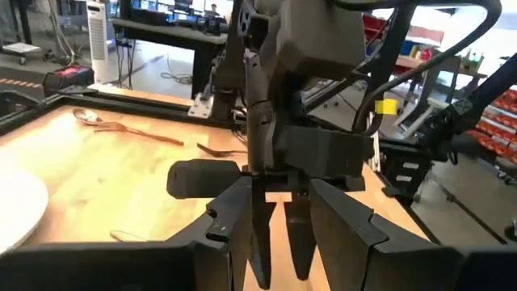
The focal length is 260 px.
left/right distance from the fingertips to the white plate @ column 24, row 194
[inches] For the white plate @ column 24, row 194: 11.9 inches to the left.
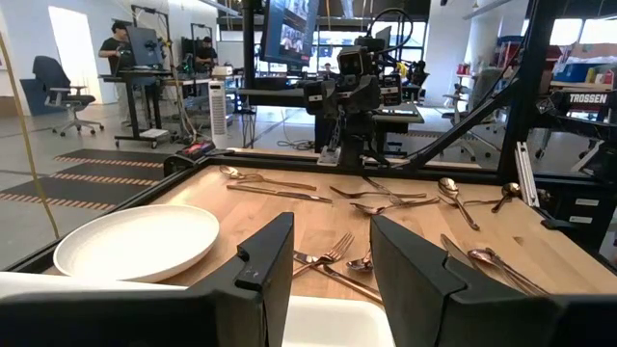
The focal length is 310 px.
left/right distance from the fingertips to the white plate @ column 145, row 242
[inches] For the white plate @ column 145, row 242: 9.6 inches to the left.
